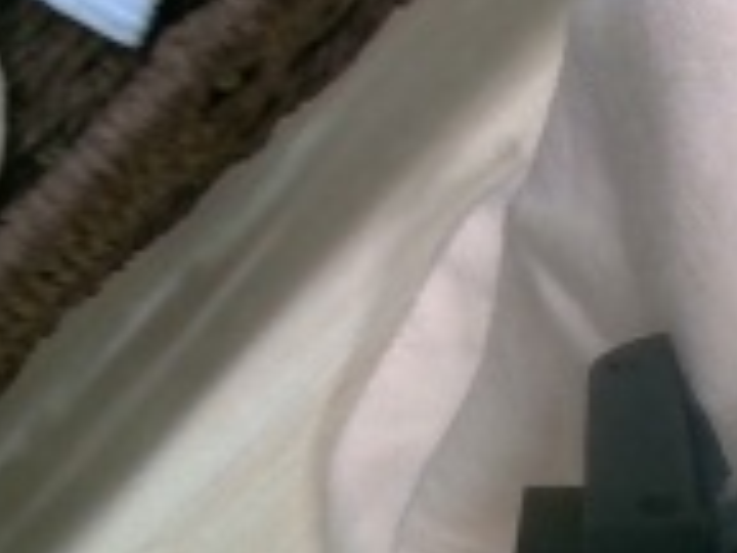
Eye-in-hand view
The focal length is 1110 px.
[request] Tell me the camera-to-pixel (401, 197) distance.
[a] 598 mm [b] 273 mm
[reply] b
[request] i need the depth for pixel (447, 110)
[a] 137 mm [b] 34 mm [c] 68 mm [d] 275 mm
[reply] d
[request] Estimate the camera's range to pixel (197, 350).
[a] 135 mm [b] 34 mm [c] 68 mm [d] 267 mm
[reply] d
